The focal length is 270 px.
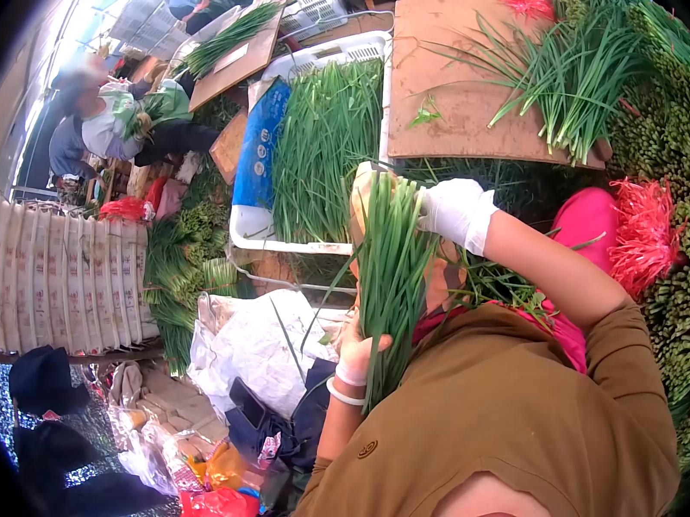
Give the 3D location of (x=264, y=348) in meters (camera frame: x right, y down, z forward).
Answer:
(-0.202, 0.224, 0.614)

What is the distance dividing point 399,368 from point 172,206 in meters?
1.418

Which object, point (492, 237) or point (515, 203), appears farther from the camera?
point (515, 203)

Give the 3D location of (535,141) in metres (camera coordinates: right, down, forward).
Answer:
(0.360, -0.228, 0.374)

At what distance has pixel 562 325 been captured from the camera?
13.09 inches

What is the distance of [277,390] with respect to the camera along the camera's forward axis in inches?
22.69

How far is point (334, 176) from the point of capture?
2.341 feet

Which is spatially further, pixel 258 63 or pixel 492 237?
pixel 258 63

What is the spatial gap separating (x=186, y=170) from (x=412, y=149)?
1.315 meters

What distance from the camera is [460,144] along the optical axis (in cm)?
43.9

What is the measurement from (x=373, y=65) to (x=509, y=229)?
2.395 feet

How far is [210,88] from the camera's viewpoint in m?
0.764

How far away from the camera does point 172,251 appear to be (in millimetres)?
1119

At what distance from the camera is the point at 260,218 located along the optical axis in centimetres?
80.9

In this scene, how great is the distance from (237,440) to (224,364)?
24.4 cm

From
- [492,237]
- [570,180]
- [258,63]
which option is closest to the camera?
[492,237]

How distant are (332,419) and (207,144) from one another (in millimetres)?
1244

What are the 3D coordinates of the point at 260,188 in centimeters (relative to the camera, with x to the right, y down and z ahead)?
(-27.7, -22.4, 80.8)

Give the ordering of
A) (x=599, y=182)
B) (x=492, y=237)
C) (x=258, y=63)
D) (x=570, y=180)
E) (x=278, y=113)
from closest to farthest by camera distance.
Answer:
1. (x=492, y=237)
2. (x=599, y=182)
3. (x=570, y=180)
4. (x=258, y=63)
5. (x=278, y=113)

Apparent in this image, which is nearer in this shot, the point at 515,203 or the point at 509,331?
the point at 509,331

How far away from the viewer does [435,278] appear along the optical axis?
0.426 metres

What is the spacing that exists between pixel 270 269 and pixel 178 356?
26.74 inches

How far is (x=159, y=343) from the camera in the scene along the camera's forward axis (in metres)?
1.182
